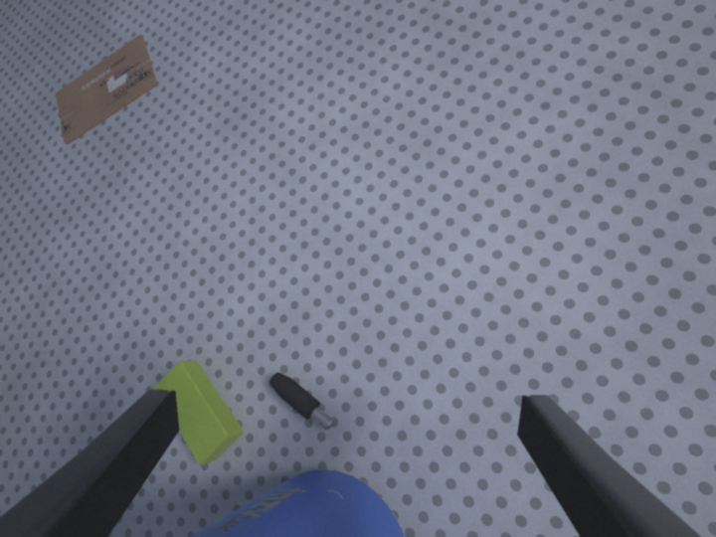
What is the direct line distance between the block located at (201, 412) and point (423, 109) in centimeters?
19.3 cm
distance from camera to the card located at (105, 89) in centimeters?
29.4 cm
The block located at (201, 412) — depth in centimeters?
19.5 cm
Let me know the depth of the plug located at (299, 399). Answer in centimeters.
18.7 cm
Point (543, 236) — depth in centimeters?
18.1 cm
how far point (179, 354) from the plug located at (299, 399)
Answer in centimeters.
8.3 cm
Point (496, 119) — depth in centimeters?
20.0 cm
Which one is deeper in the image, point (18, 465) or point (4, 190)?
point (4, 190)
